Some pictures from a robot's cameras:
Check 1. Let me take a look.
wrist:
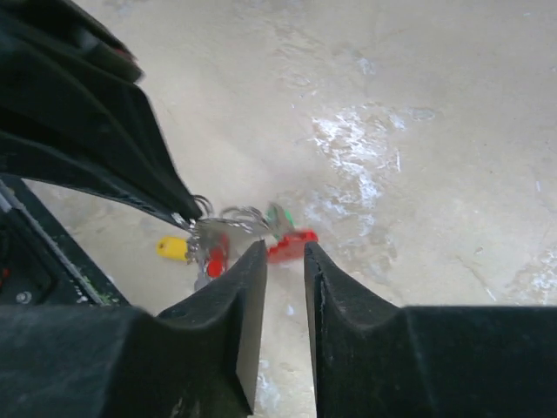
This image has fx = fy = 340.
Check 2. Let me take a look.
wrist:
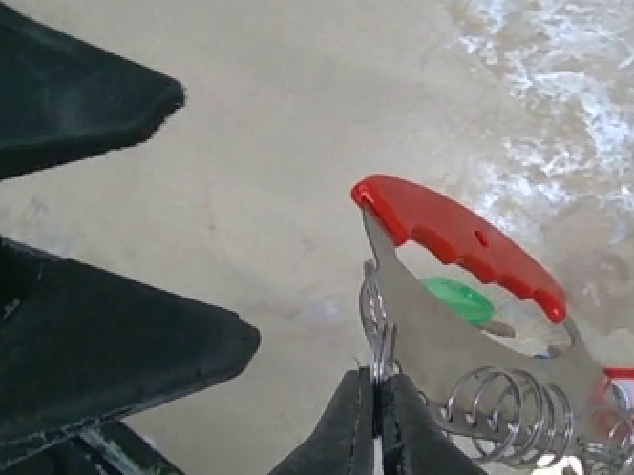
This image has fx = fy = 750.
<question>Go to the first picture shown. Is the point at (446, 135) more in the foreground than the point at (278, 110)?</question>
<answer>Yes</answer>
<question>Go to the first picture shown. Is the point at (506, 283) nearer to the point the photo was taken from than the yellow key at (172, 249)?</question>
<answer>Yes</answer>
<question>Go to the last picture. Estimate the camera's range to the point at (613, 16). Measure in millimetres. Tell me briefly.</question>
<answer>Roughly 279 mm from the viewpoint.</answer>
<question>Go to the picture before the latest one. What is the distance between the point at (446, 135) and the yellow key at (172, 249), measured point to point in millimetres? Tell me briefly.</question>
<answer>It's about 289 mm.</answer>
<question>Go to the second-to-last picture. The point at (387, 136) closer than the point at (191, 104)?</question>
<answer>Yes</answer>
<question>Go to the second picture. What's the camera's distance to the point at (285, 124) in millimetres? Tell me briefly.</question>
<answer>I'd say 369 mm.</answer>
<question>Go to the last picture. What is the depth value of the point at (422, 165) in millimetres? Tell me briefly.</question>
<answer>It's roughly 324 mm from the lens.</answer>
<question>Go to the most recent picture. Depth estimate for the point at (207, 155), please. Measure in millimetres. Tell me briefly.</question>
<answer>Around 399 mm.</answer>
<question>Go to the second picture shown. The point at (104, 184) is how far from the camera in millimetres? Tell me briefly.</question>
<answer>That's 445 mm.</answer>
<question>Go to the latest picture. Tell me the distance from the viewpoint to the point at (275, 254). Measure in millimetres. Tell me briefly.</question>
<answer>Close to 369 mm.</answer>
